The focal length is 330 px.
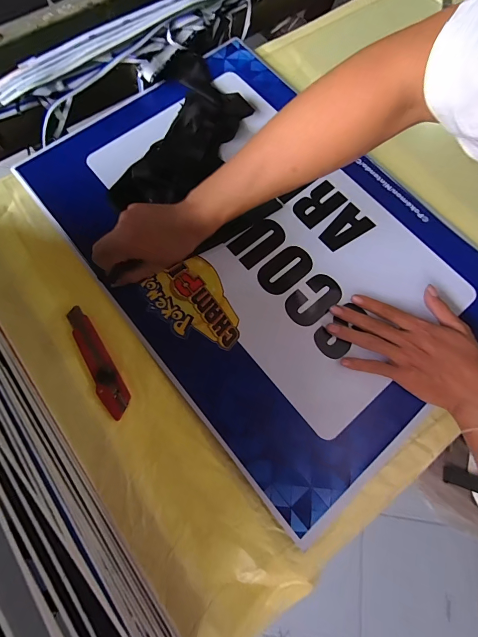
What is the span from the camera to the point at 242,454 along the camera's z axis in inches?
15.05

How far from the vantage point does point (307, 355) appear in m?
0.42

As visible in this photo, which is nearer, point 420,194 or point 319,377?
point 319,377

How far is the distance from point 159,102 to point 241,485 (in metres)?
0.56

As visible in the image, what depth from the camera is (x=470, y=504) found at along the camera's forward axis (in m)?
0.57

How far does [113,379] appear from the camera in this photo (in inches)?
15.70

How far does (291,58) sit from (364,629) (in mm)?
1599

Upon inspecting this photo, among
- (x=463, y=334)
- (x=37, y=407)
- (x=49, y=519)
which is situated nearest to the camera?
(x=49, y=519)

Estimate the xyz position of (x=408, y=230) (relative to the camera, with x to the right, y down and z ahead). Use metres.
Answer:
(0.235, -0.125, 0.472)

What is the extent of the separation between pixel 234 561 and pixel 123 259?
351 mm

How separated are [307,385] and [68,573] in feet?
0.93

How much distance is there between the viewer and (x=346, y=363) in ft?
1.34

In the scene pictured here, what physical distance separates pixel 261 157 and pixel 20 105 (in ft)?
1.21

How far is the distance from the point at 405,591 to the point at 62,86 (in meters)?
1.65

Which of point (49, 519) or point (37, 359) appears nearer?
point (49, 519)

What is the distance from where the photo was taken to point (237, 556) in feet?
1.20

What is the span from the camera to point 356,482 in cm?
38.5

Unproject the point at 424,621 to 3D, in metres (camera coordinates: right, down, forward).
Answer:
(0.593, 0.975, 1.165)

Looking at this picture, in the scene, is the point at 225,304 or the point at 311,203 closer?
the point at 225,304

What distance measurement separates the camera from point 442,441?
40.6 cm

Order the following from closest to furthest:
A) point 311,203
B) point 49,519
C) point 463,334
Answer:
point 49,519
point 463,334
point 311,203

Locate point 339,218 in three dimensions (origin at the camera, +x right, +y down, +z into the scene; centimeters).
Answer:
(14.0, -14.5, 47.2)

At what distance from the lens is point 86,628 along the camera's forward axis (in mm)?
231
